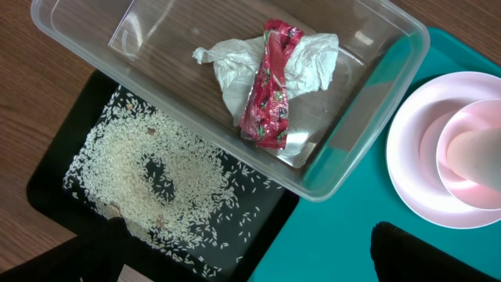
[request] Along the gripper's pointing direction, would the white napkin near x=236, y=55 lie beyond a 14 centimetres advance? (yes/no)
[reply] yes
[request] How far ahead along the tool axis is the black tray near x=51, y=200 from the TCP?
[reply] Still 17.3 centimetres.
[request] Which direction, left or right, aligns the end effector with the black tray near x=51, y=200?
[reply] left
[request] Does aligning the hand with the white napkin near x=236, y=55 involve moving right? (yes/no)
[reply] no
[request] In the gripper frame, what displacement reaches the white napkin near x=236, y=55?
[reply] Move 1.6 centimetres left, 3.8 centimetres up and 20.1 centimetres forward.
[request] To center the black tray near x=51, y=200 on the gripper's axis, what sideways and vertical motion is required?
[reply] To line the gripper up with the black tray near x=51, y=200 in its own frame, it should move 24.4 centimetres left and 12.8 centimetres down.
